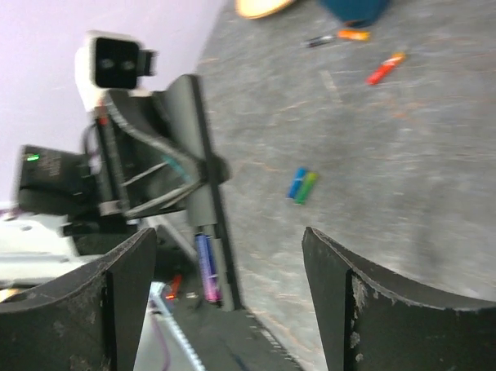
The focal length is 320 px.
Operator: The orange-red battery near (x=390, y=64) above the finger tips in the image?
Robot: yep
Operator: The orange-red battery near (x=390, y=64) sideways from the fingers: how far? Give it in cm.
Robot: right 18.2
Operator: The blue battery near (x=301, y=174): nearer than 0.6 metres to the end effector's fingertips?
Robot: yep
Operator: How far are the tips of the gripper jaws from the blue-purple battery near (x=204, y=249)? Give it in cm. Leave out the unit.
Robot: 5.6
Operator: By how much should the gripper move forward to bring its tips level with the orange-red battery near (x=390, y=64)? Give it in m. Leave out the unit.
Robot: 0.256
